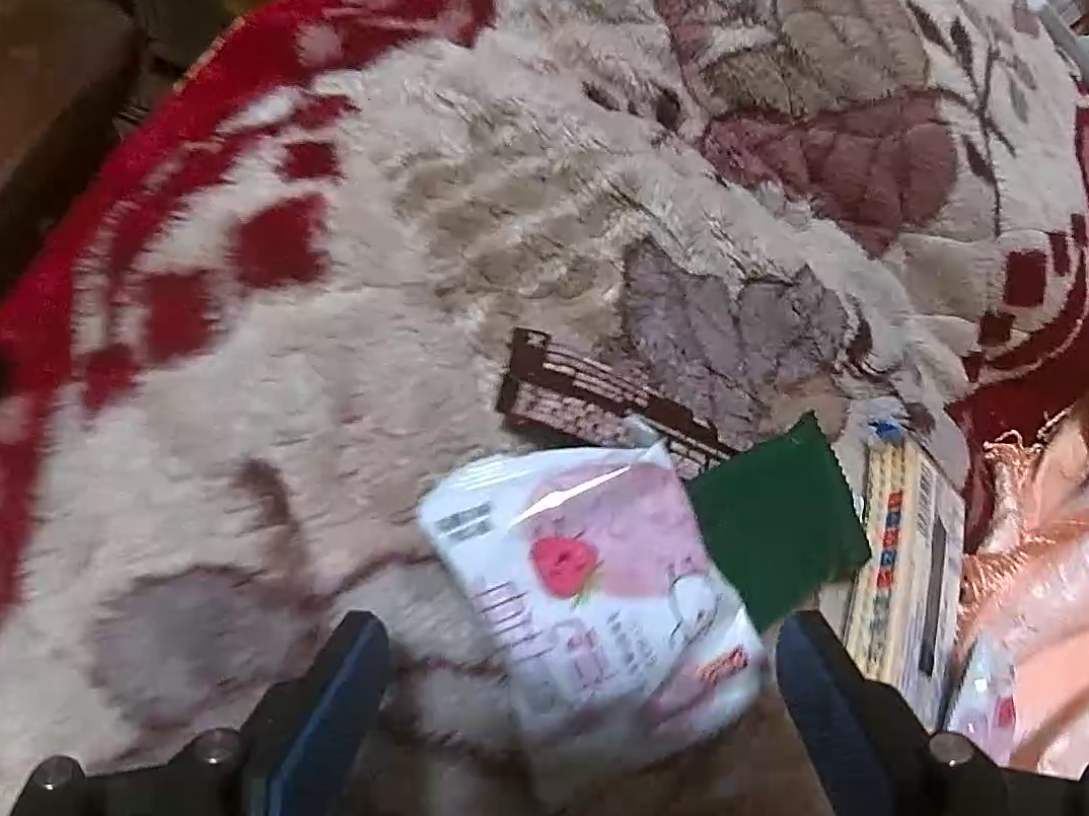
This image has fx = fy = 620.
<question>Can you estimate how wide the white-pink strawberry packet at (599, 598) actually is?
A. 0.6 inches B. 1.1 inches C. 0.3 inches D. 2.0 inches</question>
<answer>D.</answer>
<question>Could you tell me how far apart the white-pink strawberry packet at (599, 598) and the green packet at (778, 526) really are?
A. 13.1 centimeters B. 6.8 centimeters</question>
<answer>B.</answer>
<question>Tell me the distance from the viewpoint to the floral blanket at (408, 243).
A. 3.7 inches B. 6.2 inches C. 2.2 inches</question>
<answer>B.</answer>
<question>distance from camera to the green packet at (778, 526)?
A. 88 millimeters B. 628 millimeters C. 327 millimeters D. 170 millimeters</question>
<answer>D.</answer>
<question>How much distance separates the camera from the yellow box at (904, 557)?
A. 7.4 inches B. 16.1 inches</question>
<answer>A.</answer>
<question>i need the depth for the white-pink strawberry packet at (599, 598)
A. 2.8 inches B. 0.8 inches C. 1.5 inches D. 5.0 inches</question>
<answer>D.</answer>
